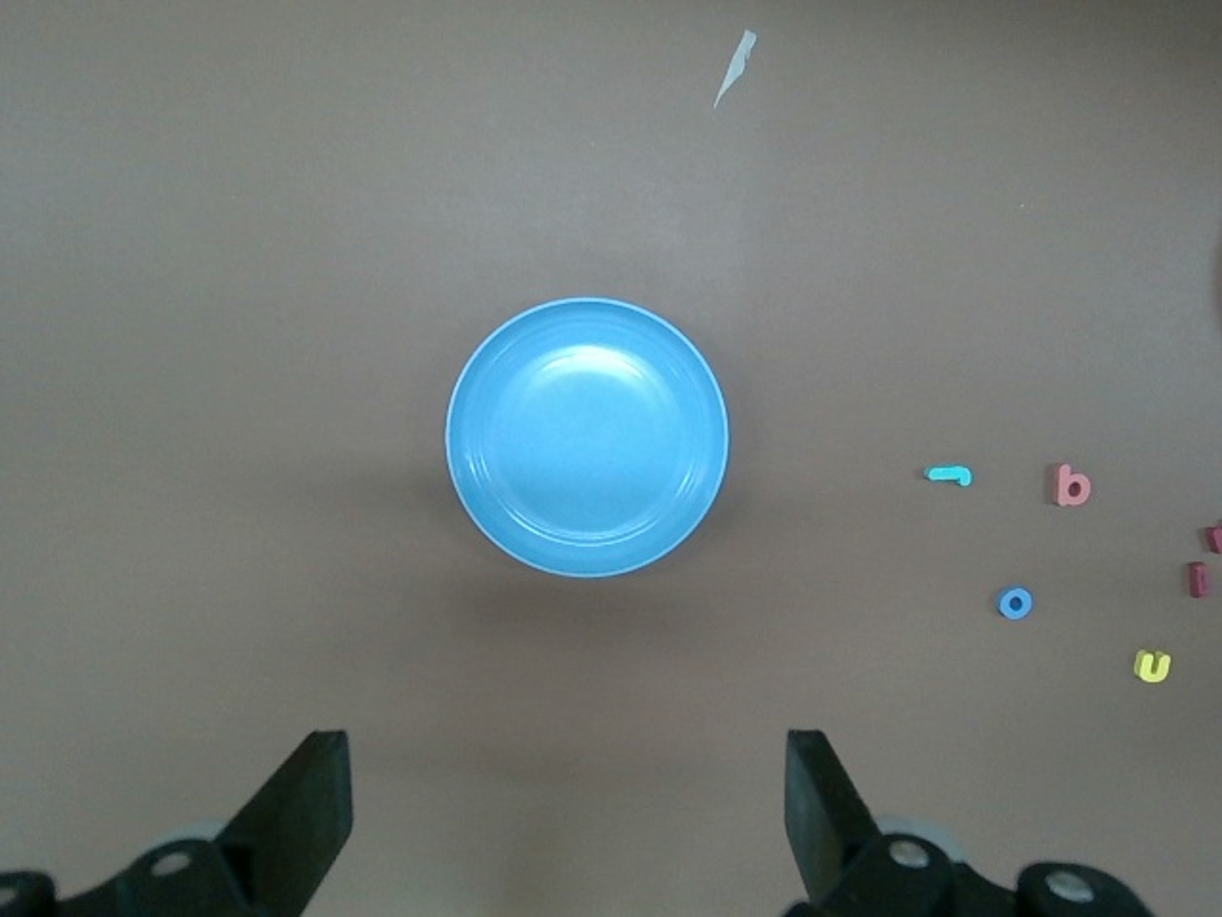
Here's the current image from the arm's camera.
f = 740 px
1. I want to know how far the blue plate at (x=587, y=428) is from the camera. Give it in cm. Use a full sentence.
The estimated depth of the blue plate at (x=587, y=428) from the camera is 53.5 centimeters.
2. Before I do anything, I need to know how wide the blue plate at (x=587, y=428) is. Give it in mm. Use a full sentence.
The real width of the blue plate at (x=587, y=428) is roughly 197 millimeters.
